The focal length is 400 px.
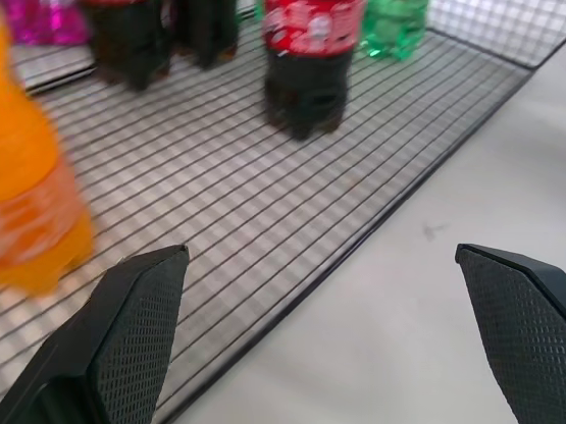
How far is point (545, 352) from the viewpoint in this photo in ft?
0.23

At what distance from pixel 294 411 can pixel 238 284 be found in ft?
0.22

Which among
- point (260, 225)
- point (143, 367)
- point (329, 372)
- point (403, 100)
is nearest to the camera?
point (143, 367)

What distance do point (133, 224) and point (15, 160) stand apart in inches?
3.45

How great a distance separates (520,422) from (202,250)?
0.17m

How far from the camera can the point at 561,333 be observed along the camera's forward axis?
6.5 centimetres

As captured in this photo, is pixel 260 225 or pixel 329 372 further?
pixel 260 225

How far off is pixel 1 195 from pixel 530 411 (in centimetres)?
17.3

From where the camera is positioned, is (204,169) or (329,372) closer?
(329,372)

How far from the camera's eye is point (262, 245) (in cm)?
22.8

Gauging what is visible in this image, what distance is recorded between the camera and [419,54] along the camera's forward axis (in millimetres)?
391

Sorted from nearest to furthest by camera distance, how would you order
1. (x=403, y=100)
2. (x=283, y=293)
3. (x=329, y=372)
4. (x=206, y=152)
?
(x=329, y=372), (x=283, y=293), (x=206, y=152), (x=403, y=100)

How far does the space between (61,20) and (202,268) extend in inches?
10.00

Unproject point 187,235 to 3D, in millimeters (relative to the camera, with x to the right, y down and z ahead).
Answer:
(-55, 14, 229)

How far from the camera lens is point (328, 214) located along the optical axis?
24.7cm

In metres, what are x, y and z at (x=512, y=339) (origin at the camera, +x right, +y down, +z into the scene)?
(0.045, 0.025, 0.078)

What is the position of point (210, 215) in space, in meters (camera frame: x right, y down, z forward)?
(-0.043, 0.002, 0.240)

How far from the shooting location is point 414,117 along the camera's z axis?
32.2 cm

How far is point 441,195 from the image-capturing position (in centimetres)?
26.3

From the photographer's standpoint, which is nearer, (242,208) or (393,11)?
(242,208)

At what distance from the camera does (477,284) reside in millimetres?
94

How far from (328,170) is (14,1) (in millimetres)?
279

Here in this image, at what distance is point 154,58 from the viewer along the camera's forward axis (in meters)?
0.29
